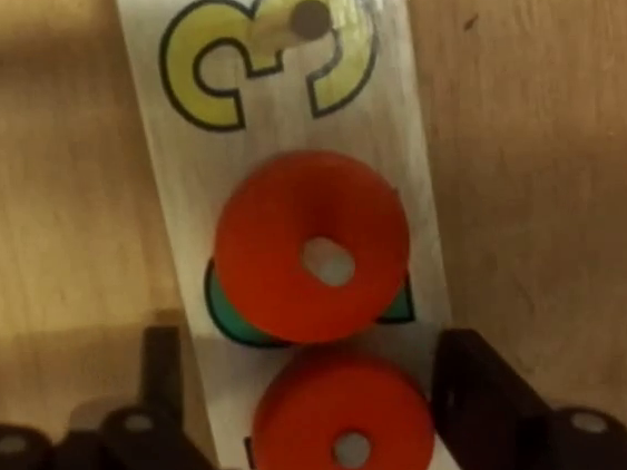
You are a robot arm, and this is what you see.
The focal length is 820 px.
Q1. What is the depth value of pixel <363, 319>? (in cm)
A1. 16

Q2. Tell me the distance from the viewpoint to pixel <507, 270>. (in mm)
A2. 191

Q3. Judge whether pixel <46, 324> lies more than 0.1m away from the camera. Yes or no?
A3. yes

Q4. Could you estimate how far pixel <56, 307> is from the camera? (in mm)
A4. 167

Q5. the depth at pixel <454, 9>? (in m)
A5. 0.18

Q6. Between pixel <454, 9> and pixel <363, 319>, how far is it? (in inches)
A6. 3

